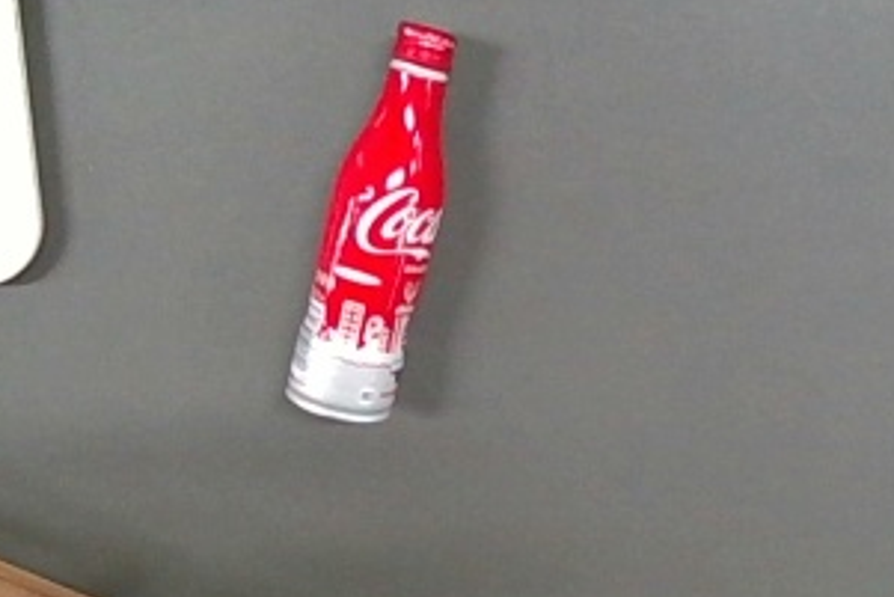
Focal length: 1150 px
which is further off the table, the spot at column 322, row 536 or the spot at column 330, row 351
The spot at column 330, row 351 is higher.
